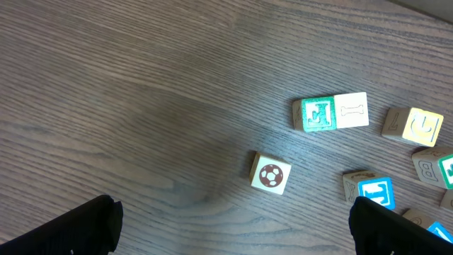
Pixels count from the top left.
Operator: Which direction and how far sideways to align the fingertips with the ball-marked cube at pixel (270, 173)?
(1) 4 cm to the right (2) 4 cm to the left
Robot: 1
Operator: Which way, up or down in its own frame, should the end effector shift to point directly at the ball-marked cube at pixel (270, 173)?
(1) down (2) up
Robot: 1
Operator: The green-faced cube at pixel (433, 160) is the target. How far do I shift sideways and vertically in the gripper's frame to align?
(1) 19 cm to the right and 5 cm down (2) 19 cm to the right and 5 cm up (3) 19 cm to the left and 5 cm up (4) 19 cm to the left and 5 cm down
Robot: 1
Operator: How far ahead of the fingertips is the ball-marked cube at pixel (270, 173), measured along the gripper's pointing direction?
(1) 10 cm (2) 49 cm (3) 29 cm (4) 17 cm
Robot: 1
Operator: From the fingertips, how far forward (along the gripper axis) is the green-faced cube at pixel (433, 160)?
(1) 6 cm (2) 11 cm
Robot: 2
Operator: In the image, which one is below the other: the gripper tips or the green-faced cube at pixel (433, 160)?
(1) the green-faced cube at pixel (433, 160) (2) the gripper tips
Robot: 2
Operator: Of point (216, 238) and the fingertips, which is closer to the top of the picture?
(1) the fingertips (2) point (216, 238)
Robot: 1
